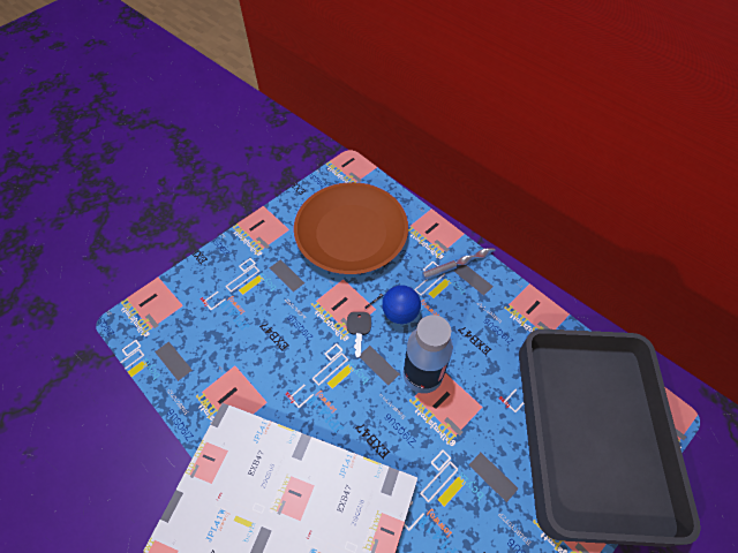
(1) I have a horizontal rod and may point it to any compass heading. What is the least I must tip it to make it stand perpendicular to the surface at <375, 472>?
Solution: 90°.
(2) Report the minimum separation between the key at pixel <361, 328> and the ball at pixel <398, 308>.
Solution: 0.7 inches.
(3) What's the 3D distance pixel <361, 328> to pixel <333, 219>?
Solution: 6.1 inches.
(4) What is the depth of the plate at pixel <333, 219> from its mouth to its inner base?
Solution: 0.5 inches.
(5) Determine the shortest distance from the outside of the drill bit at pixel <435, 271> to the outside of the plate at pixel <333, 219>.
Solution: 1.4 inches.
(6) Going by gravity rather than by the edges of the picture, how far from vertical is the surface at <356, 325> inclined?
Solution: 90°.
